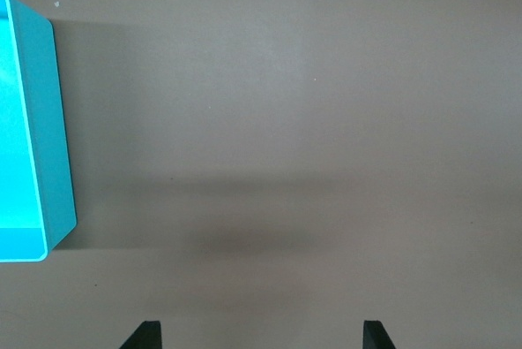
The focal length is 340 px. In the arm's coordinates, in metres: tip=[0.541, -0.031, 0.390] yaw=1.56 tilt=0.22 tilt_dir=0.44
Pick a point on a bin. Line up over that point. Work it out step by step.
Bin: at (54, 158)
Going straight down, the gripper lands at: (254, 167)
Error right in the image ≈ -0.271 m
Error up in the image ≈ 0.032 m
Image right, in the arm's axes = (cos(yaw), sin(yaw)) = (cos(1.56), sin(1.56)) = (0.011, 1.000)
Image up, in the arm's axes = (-sin(yaw), cos(yaw)) = (-1.000, 0.011)
Move = error right * image right + error up * image up = -0.271 * (0.011, 1.000) + 0.032 * (-1.000, 0.011) = (-0.035, -0.271) m
New position = tip + move = (0.541, -0.031) + (-0.035, -0.271) = (0.506, -0.302) m
Length of the move = sqrt((-0.035)^2 + (-0.271)^2) = 0.273 m
Lined up before moving (within 0.02 m)? 0.273 >= 0.02, so no
